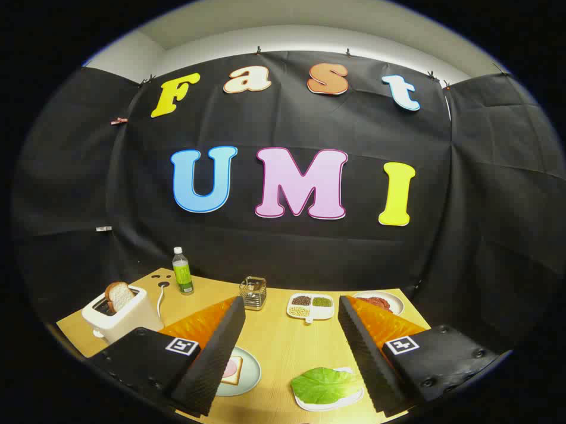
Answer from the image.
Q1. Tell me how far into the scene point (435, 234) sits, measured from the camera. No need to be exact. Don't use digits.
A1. Seventy-two centimetres

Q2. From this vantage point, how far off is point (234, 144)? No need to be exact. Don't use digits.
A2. Seventy-five centimetres

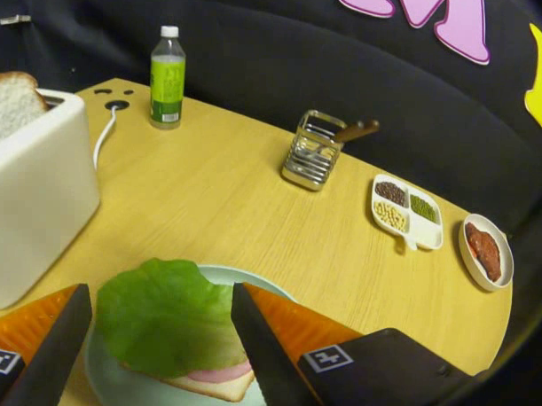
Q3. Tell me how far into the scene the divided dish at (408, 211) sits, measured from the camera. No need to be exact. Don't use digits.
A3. Forty-six centimetres

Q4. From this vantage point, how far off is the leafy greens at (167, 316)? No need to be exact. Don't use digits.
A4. Nineteen centimetres

